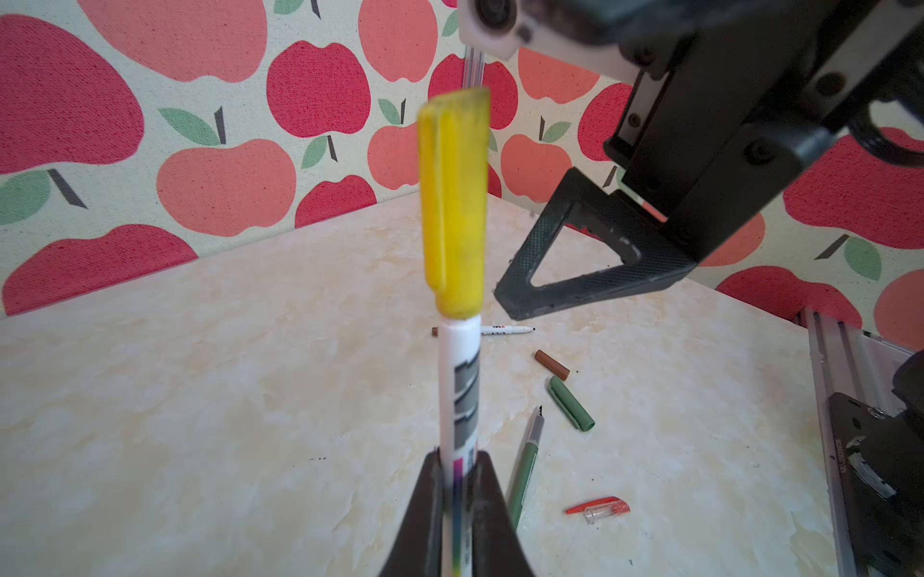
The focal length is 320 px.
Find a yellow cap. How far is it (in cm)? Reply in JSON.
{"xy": [454, 119], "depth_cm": 5.6}
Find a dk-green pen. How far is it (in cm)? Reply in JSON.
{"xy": [531, 447], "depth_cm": 28.6}
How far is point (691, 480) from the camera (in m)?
0.289
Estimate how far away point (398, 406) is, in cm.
31.6
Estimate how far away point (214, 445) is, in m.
0.269
